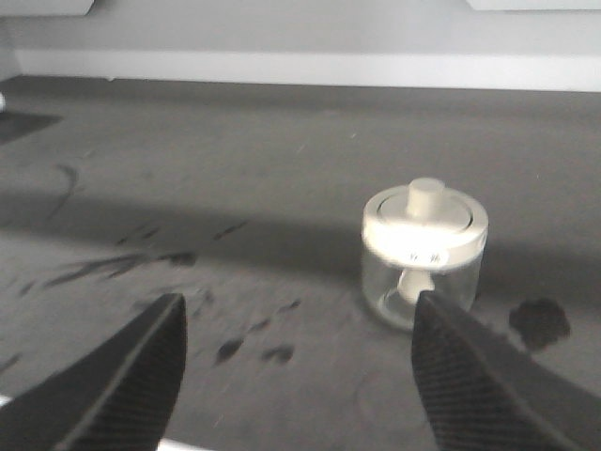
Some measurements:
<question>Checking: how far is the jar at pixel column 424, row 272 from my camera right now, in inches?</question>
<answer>11.8 in</answer>
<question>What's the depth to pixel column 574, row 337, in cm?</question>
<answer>32.1 cm</answer>
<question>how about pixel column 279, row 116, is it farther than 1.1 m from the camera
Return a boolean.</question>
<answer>false</answer>
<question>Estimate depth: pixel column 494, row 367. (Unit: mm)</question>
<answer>82 mm</answer>
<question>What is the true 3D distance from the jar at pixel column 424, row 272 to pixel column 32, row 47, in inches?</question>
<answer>42.7 in</answer>
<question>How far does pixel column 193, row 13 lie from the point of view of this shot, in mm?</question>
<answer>892 mm</answer>
